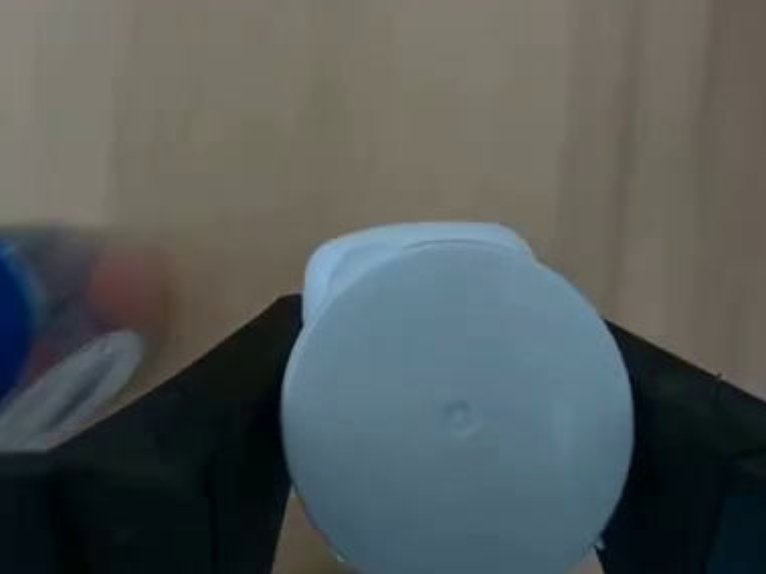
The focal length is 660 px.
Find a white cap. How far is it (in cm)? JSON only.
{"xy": [457, 419], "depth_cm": 7.0}
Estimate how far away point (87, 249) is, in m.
0.151
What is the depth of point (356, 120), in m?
0.174
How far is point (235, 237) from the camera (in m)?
0.175
